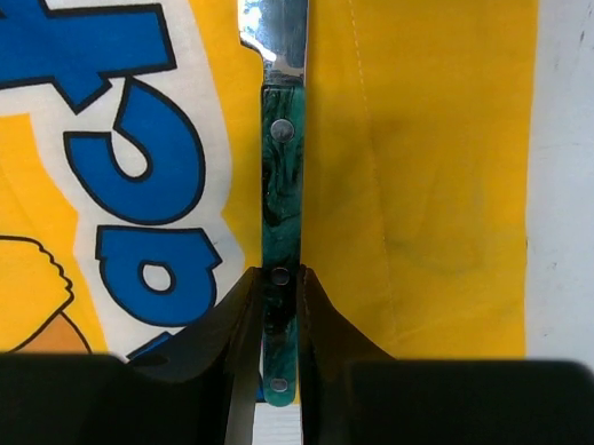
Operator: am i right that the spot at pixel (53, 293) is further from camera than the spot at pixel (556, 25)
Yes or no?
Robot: yes
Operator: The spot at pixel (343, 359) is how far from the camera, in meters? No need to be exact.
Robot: 0.08 m or so.
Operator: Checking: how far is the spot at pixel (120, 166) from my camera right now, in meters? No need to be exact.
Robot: Somewhere near 0.14 m.
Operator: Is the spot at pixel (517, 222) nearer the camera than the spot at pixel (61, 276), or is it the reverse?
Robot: Pretty sure it's the spot at pixel (517, 222).
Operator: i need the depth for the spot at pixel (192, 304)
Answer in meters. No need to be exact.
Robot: The camera is 0.17 m from the spot at pixel (192, 304).
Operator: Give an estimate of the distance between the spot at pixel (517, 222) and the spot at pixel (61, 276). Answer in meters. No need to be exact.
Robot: The distance is about 0.16 m.
